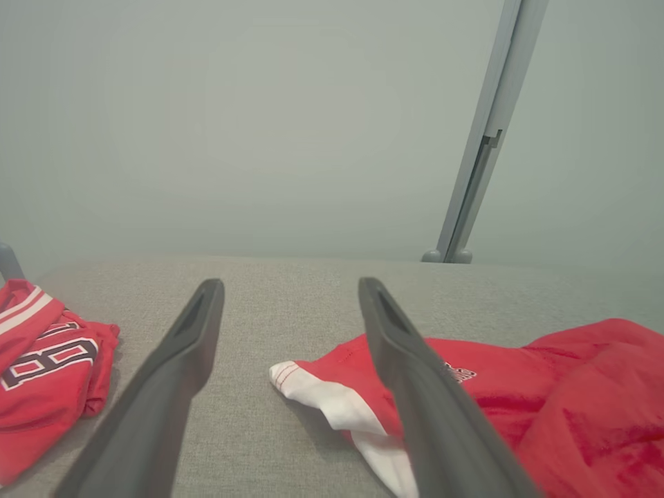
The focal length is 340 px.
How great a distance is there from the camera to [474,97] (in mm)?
651

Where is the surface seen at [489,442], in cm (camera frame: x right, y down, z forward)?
(2.7, 3.3, 5.9)

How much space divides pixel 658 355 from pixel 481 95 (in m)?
0.539

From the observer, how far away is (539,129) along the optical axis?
693 millimetres

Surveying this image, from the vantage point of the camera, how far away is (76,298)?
1.104 feet

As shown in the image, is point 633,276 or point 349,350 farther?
point 633,276

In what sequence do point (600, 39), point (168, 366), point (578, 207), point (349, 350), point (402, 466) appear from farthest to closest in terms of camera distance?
point (578, 207) > point (600, 39) > point (349, 350) > point (402, 466) > point (168, 366)

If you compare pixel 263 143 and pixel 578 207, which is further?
pixel 578 207

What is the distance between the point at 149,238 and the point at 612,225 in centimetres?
101.7

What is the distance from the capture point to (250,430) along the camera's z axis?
0.223 meters

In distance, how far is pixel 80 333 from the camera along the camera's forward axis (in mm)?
222

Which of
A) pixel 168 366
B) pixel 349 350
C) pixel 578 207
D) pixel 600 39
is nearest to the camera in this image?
pixel 168 366

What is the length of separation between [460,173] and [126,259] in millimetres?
626

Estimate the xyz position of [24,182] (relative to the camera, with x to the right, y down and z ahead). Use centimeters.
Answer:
(-58.7, -13.0, 58.8)

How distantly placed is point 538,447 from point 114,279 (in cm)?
41.9

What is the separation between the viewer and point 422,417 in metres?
0.066

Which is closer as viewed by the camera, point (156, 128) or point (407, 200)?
point (156, 128)

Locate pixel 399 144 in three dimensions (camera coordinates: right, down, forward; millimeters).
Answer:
(127, -196, 672)

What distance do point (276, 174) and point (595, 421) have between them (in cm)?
58.5

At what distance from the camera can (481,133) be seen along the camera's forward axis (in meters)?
0.689

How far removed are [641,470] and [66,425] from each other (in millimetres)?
337

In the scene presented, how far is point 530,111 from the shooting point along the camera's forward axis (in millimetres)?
676

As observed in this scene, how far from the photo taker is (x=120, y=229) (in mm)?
663
